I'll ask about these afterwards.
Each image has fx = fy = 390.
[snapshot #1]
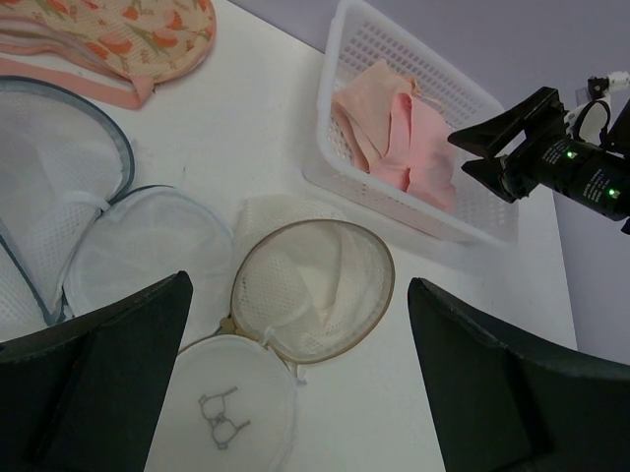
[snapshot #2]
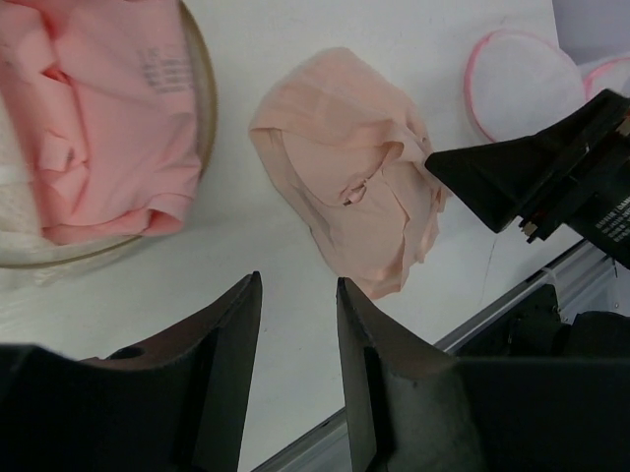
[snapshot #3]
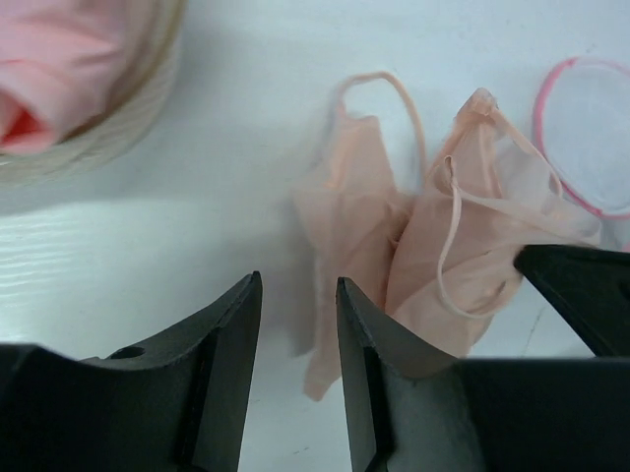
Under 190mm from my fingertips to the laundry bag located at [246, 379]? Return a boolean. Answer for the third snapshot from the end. False
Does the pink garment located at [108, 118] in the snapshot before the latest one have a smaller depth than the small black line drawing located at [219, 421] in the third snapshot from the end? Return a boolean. True
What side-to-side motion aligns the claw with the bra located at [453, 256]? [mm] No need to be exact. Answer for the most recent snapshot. 67mm to the right.
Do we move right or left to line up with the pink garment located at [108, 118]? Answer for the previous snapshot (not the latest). Left.
